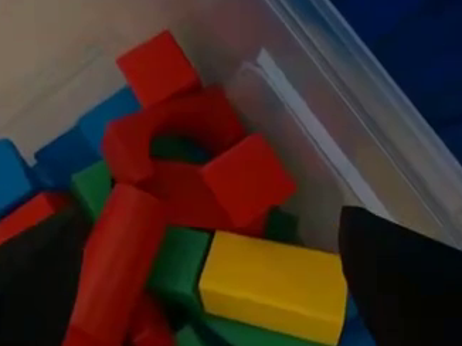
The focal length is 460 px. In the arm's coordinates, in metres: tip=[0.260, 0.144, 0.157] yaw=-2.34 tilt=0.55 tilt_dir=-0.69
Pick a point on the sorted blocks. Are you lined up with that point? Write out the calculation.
Sorted blocks: at (172, 240)
Spot straight below the gripper: (208, 231)
Offset right in the picture: about -0.016 m
Offset up in the picture: about -0.003 m
Picture right, in the arm's axes = (cos(yaw), sin(yaw)) = (cos(-2.34), sin(-2.34)) = (-0.696, -0.718)
Picture up, in the arm's axes = (-sin(yaw), cos(yaw)) = (0.718, -0.696)
Move = offset right * picture right + offset up * picture up = -0.016 * (-0.696, -0.718) + (-0.003) * (0.718, -0.696) = (0.009, 0.014) m
Goal = tip + move = (0.260, 0.144) + (0.009, 0.014) = (0.269, 0.158) m
Length of the move = sqrt(0.009^2 + 0.014^2) = 0.017 m
Lined up (within 0.02 m)? 0.017 < 0.02, so yes
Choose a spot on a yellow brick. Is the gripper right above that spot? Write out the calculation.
Yellow brick: at (275, 288)
Spot straight below the gripper: (208, 231)
Offset right in the picture: about 0.028 m
Offset up in the picture: about -0.023 m
Picture right, in the arm's axes = (cos(yaw), sin(yaw)) = (cos(-2.34), sin(-2.34)) = (-0.696, -0.718)
Picture up, in the arm's axes = (-sin(yaw), cos(yaw)) = (0.718, -0.696)
Move = offset right * picture right + offset up * picture up = 0.028 * (-0.696, -0.718) + (-0.023) * (0.718, -0.696) = (-0.036, -0.004) m
Goal = tip + move = (0.260, 0.144) + (-0.036, -0.004) = (0.224, 0.140) m
Length of the move = sqrt((-0.036)^2 + (-0.004)^2) = 0.036 m
Lined up (within 0.02 m)? 0.036 >= 0.02, so no
